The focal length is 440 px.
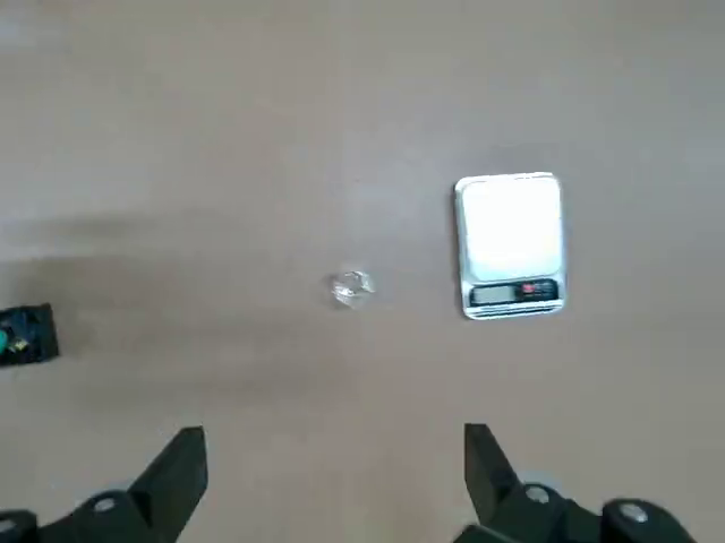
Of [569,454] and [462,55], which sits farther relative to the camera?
[569,454]

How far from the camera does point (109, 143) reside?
0.60 meters

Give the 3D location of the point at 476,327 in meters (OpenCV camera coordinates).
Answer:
(0.165, 0.080, 0.645)

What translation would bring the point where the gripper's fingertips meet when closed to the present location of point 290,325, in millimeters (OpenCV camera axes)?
(-97, 20, 475)

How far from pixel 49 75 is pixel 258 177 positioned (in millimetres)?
309

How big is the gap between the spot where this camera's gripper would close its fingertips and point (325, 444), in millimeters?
527

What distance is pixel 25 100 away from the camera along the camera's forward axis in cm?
58.8

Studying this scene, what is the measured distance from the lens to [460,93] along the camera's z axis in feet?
2.04

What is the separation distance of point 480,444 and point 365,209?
0.52 m

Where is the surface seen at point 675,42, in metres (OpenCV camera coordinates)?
(0.455, -0.338, 0.636)

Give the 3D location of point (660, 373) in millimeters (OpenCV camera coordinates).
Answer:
(454, 154, 665)

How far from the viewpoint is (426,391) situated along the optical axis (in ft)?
2.12

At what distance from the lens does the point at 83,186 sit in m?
0.60

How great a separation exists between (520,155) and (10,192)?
0.71 meters

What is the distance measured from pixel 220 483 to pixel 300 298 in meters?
0.30

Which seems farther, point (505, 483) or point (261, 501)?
point (261, 501)

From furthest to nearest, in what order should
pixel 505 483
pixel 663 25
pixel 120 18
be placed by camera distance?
pixel 663 25
pixel 120 18
pixel 505 483

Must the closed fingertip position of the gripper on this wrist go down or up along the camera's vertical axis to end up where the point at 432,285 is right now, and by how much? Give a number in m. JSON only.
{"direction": "up", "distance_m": 0.037}

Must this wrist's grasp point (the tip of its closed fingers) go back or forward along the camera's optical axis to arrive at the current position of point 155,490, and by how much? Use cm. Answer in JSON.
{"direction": "back", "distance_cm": 4.8}

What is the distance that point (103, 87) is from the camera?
594mm

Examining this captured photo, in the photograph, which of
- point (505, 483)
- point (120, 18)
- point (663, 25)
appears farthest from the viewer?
point (663, 25)

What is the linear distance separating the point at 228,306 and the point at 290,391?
15.3cm

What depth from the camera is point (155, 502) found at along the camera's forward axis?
10.9cm

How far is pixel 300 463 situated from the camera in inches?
25.28

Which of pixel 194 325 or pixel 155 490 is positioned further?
pixel 194 325

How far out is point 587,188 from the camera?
0.64 m

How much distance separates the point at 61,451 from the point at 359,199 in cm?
55.7
